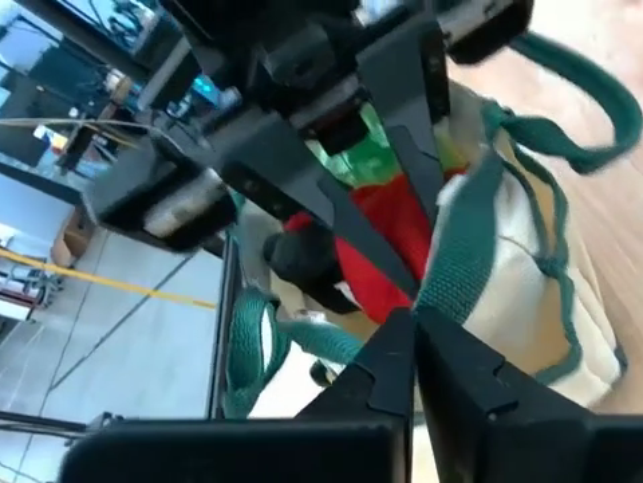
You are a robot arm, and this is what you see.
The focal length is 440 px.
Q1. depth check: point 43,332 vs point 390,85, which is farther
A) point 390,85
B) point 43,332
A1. B

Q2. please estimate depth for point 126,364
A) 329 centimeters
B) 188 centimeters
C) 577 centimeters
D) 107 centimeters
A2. A

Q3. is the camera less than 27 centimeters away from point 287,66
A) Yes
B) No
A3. A

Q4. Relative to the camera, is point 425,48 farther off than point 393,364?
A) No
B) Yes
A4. B

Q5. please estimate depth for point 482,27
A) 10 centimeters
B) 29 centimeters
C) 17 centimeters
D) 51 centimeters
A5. C

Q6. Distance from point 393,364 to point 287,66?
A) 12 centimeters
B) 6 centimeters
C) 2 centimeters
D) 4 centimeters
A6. A

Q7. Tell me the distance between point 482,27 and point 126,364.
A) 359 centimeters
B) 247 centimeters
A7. A

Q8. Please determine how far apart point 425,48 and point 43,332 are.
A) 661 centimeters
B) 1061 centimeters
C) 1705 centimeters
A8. A

